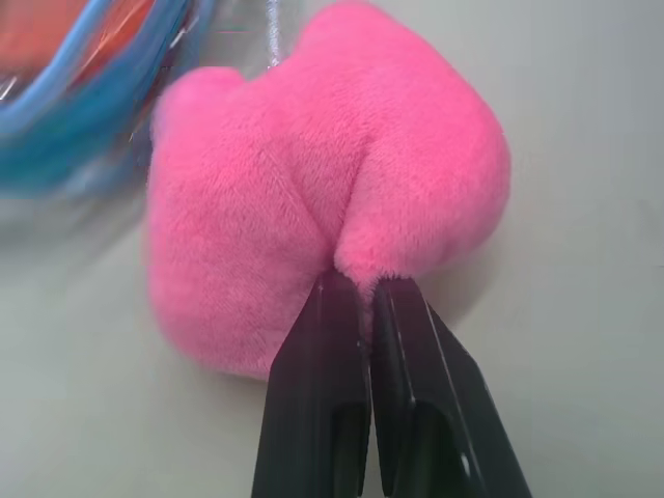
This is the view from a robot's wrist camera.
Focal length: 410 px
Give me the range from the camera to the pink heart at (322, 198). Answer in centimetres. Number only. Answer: 8.7
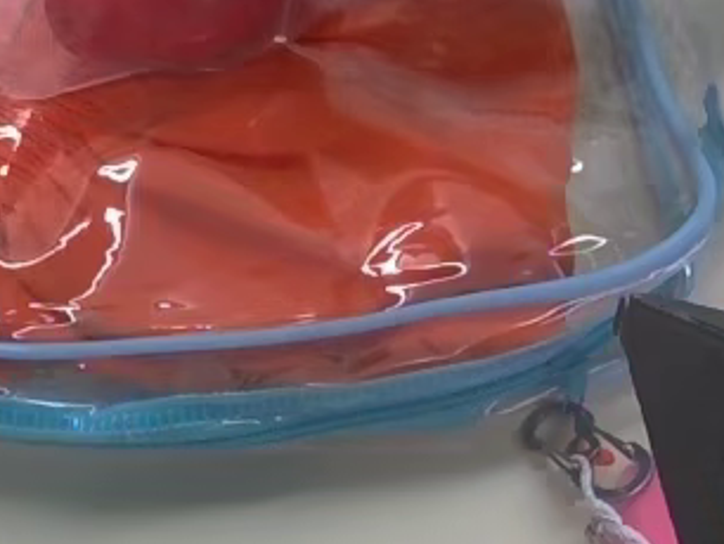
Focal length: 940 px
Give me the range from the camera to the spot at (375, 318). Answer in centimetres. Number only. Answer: 18.4
